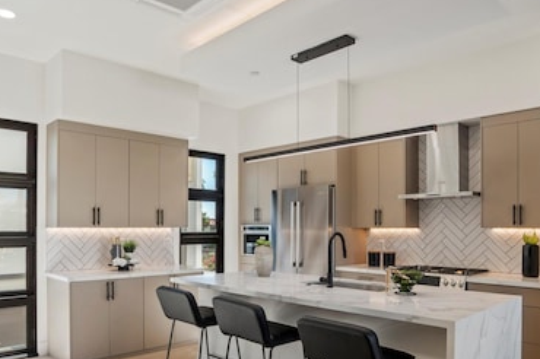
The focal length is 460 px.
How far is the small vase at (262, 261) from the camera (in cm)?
385.7
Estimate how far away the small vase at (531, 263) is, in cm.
415.2
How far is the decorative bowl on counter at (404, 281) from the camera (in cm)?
298.8
